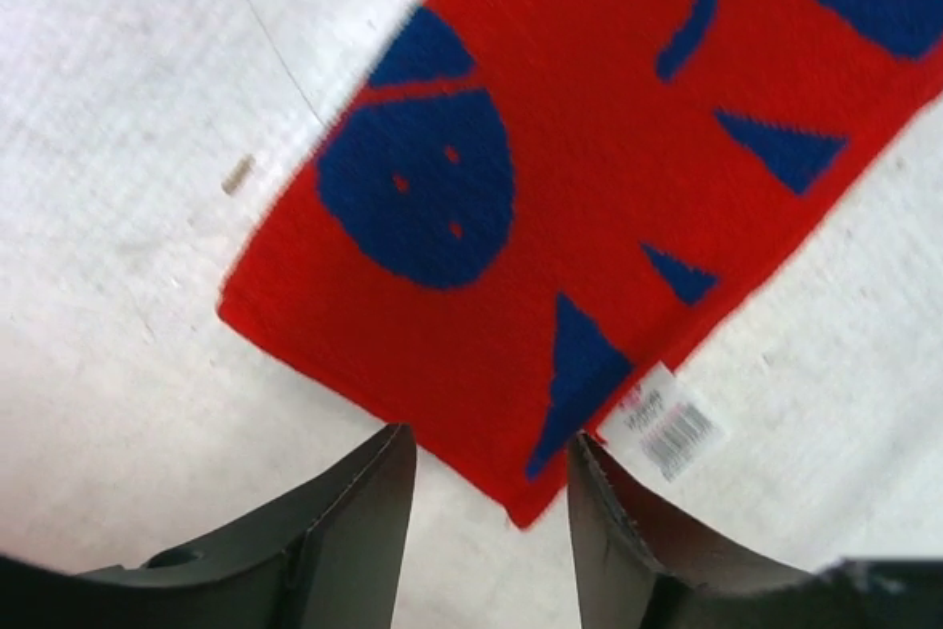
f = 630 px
> left or right for the red towel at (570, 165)
Right
> Should the end effector go left or right so it's aligned with the white label?
Right
> Find the distance between the white label and the camera.
8.3 inches
> Estimate how much forward motion is left before the fingertips draw level with the red towel.
3.0 inches
